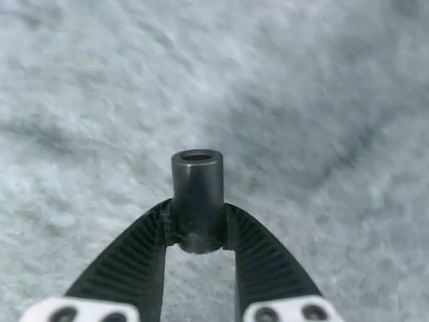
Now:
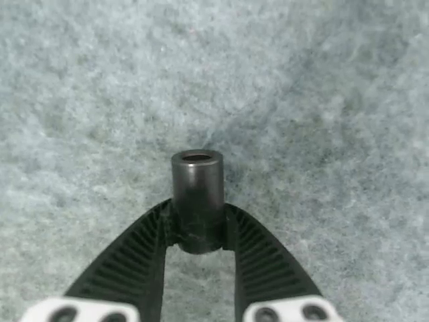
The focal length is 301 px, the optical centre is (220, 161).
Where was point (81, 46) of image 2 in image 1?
[168, 109]
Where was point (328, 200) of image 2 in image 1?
[362, 249]
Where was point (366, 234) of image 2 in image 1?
[391, 278]
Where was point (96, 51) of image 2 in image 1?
[181, 114]
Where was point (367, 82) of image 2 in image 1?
[418, 157]
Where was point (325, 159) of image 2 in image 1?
[367, 217]
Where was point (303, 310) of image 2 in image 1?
on the gripper
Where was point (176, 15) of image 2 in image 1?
[254, 89]
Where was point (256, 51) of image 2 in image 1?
[321, 123]
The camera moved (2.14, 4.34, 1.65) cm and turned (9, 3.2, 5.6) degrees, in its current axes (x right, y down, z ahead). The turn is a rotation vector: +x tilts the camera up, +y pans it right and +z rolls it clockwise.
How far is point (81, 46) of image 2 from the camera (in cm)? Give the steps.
In image 1: (168, 109)
Lens distortion: small
Without the rotation = (168, 109) rotated by (-9, -3.2, -5.6) degrees = (149, 163)
Parallax in y = 163 - 46 = 117 px
Pixels from centre = 163 - 161 = 2 px
Depth = (focal length · move down - pixels from centre · move ahead) / parallax = (301 · 4.34 - 2 · 1.65) / 117 = (1306.34 - 3.3) / 117 = 1303.04 / 117 = 11.1 cm
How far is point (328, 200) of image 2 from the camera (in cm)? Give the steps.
In image 1: (362, 249)
Lens distortion: small
Without the rotation = (362, 249) rotated by (-9, -3.2, -5.6) degrees = (360, 286)
Parallax in y = 286 - 200 = 86 px
Pixels from centre = 286 - 161 = 125 px
Depth = (focal length · move down - pixels from centre · move ahead) / parallax = (301 · 4.34 - 125 · 1.65) / 86 = (1306.34 - 206.25) / 86 = 1100.09 / 86 = 12.8 cm
